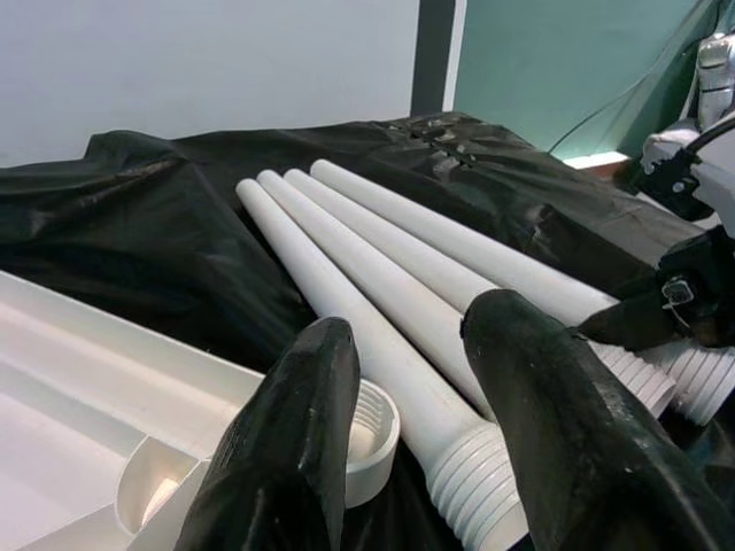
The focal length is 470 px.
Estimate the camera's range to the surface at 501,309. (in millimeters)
87 mm, roughly.

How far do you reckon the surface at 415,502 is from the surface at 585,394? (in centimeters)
Estimated: 19.0 cm.

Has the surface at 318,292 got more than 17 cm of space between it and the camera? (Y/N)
Y.

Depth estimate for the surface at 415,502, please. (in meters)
Maybe 0.227 m.

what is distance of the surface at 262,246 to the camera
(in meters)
Roughly 0.396 m from the viewpoint.

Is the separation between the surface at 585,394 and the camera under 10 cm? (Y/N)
Y.

